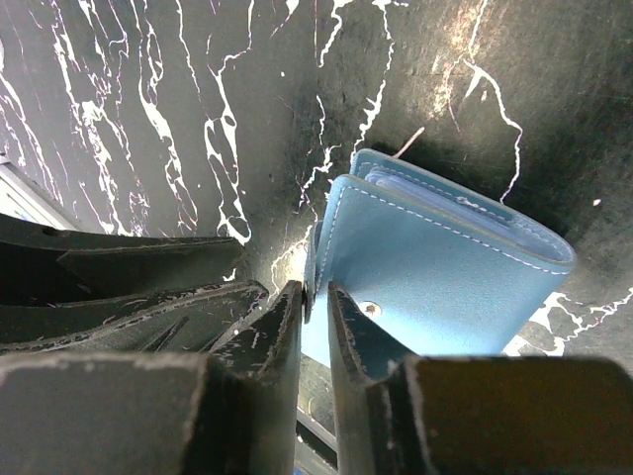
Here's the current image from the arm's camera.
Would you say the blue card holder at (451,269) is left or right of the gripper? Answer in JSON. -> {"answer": "right"}
